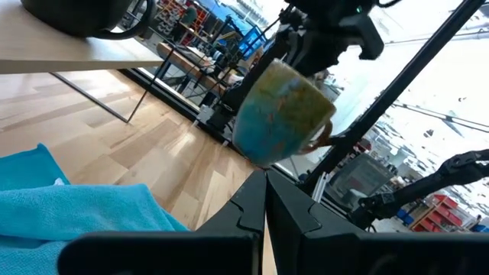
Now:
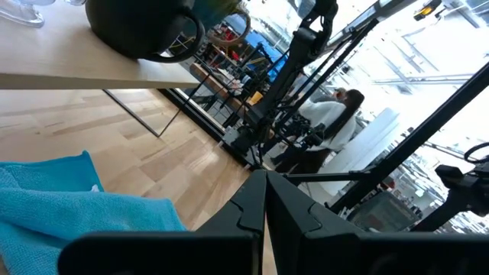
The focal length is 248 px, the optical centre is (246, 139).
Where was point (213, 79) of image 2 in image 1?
[183, 58]
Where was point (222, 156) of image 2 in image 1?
[199, 136]
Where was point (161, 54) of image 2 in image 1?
[112, 30]
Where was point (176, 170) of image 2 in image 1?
[149, 154]
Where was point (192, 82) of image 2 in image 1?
[155, 61]
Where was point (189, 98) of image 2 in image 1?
[155, 78]
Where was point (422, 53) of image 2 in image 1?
[390, 15]
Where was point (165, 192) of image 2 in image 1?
[140, 178]
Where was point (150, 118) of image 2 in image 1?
[116, 104]
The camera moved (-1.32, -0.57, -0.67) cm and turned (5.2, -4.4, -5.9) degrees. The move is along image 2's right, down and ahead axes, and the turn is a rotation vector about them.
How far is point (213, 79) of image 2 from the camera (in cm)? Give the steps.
In image 1: (183, 58)
Lens distortion: small
Corrected for the turn = (183, 58) rotated by (-5.2, 4.4, 5.9) degrees = (211, 78)
Shift in x = 211 - 213 = -2 px, too small to triangulate
Estimated depth ≈ 193.5 cm
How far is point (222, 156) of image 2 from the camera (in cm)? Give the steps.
In image 1: (199, 136)
Lens distortion: small
Corrected for the turn = (199, 136) rotated by (-5.2, 4.4, 5.9) degrees = (218, 155)
Shift in x = 218 - 222 = -4 px, too small to triangulate
Estimated depth ≈ 71.6 cm
